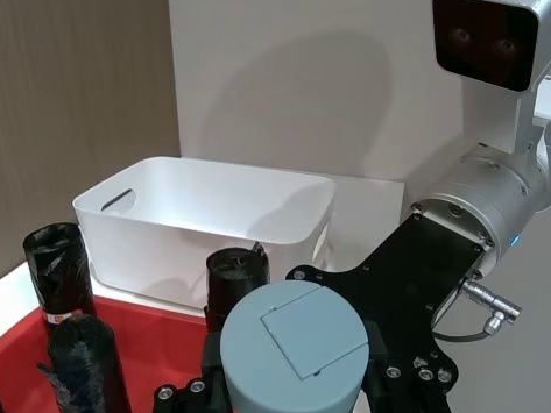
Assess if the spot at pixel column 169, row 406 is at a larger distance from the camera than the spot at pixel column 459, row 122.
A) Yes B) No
B) No
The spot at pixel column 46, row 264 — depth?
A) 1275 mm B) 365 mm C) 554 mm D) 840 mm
B) 365 mm
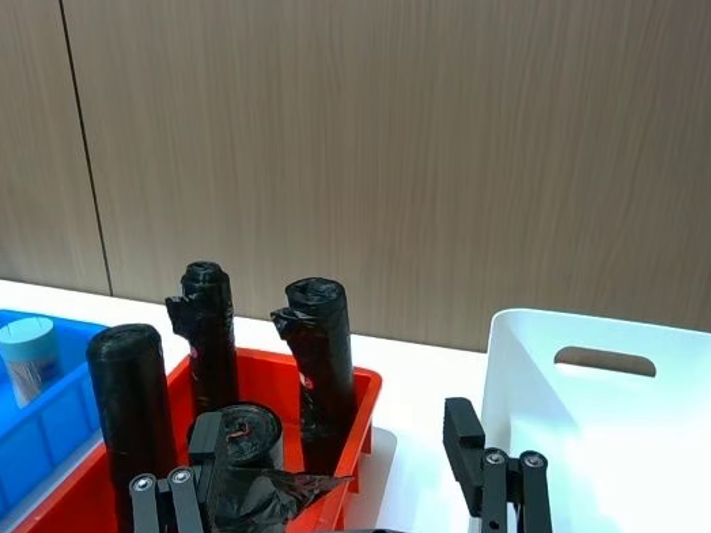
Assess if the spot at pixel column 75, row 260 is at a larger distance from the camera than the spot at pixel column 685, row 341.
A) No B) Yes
B) Yes
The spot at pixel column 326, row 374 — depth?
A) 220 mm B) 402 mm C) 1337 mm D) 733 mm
B) 402 mm
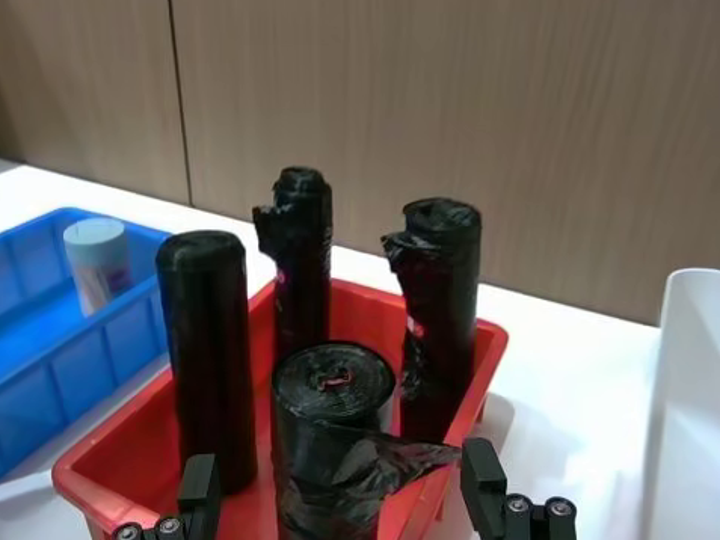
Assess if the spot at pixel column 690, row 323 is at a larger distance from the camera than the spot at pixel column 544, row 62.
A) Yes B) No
B) No
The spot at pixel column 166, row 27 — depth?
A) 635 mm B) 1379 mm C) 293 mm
A) 635 mm
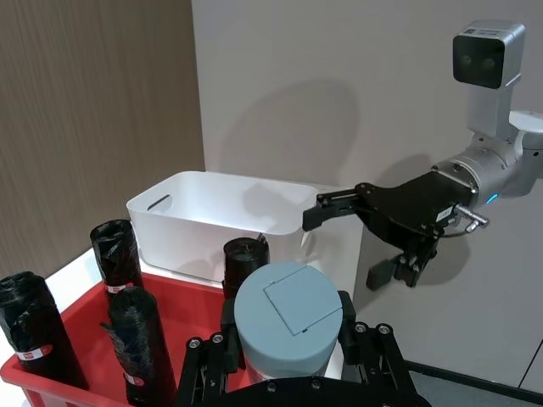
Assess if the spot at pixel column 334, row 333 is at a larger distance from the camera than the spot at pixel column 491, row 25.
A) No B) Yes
A) No
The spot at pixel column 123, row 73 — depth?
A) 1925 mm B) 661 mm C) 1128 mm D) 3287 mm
B) 661 mm
